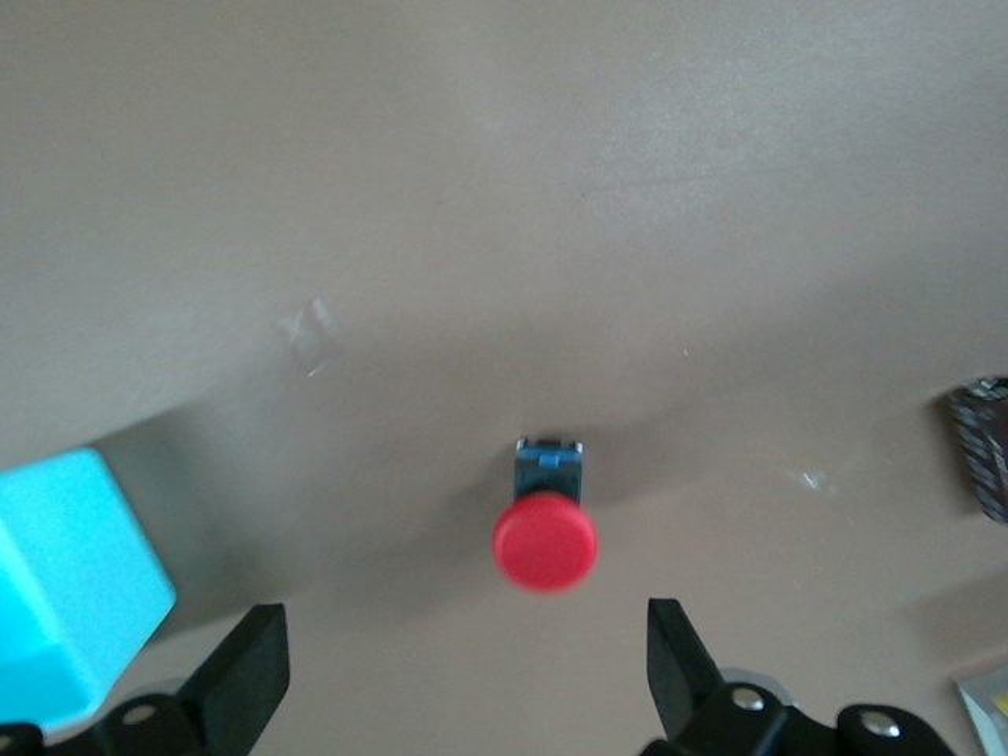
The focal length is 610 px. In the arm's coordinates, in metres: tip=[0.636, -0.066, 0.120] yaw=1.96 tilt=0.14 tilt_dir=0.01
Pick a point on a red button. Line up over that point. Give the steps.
Red button: pixel (544, 536)
Where the gripper would land: (502, 454)
Gap right in the picture ≈ 0.020 m
Gap up in the picture ≈ -0.006 m
Picture right, in the arm's axes = (cos(yaw), sin(yaw)) = (cos(1.96), sin(1.96)) = (-0.379, 0.925)
Picture up, in the arm's axes = (-sin(yaw), cos(yaw)) = (-0.925, -0.379)
Move = gap right × picture right + gap up × picture up = 0.020 × (-0.379, 0.925) + (-0.006) × (-0.925, -0.379) = (-0.002, 0.021) m
Target = tip + move = (0.636, -0.066) + (-0.002, 0.021) = (0.634, -0.045) m
Distance to move = √((-0.002)² + 0.021²) = 0.021 m
Lined up before moving (within 0.02 m)? 0.021 ≥ 0.02, so no
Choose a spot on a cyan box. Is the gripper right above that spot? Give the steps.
Cyan box: pixel (85, 589)
Where the gripper would land: (502, 454)
Gap right in the picture ≈ -0.179 m
Gap up in the picture ≈ -0.046 m
Picture right, in the arm's axes = (cos(yaw), sin(yaw)) = (cos(1.96), sin(1.96)) = (-0.379, 0.925)
Picture up, in the arm's axes = (-sin(yaw), cos(yaw)) = (-0.925, -0.379)
Move = gap right × picture right + gap up × picture up = -0.179 × (-0.379, 0.925) + (-0.046) × (-0.925, -0.379) = (0.110, -0.148) m
Target = tip + move = (0.636, -0.066) + (0.110, -0.148) = (0.746, -0.214) m
Distance to move = √(0.110² + (-0.148)²) = 0.184 m
Lined up (within 0.02 m)? 0.184 ≥ 0.02, so no
